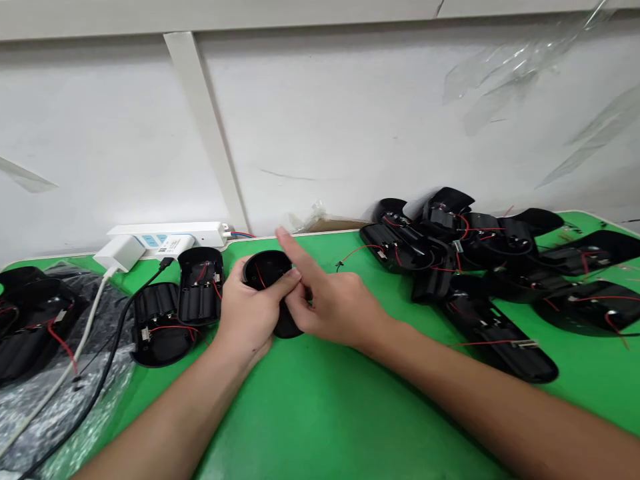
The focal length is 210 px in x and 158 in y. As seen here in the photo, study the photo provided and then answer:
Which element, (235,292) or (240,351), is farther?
(235,292)

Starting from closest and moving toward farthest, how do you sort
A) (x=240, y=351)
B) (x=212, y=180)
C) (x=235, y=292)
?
(x=240, y=351) < (x=235, y=292) < (x=212, y=180)

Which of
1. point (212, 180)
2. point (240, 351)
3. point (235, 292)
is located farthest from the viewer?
point (212, 180)

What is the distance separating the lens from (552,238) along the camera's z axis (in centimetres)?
47.0

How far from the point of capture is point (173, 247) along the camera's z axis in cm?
27.9

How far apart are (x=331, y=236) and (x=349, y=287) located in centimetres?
21.8

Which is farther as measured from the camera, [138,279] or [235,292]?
[138,279]

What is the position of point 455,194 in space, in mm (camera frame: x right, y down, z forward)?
(240, -109, 433)

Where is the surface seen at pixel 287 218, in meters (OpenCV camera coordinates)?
(-0.065, -0.054, 0.398)

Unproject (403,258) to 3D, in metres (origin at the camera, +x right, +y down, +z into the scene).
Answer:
(0.129, 0.040, 0.369)

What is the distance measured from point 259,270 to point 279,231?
8.9 cm

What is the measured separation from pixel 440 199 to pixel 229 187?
378mm

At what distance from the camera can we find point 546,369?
0.255 m

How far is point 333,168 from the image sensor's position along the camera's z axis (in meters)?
0.331

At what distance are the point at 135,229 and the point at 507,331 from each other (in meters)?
0.541

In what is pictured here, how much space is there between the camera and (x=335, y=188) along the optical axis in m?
0.368

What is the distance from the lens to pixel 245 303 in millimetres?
194

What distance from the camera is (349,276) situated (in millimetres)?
207

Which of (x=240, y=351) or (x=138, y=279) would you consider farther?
(x=138, y=279)

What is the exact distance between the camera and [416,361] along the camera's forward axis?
0.649 ft

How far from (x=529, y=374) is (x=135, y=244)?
537mm

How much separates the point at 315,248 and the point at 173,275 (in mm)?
244

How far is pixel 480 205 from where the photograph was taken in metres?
0.519
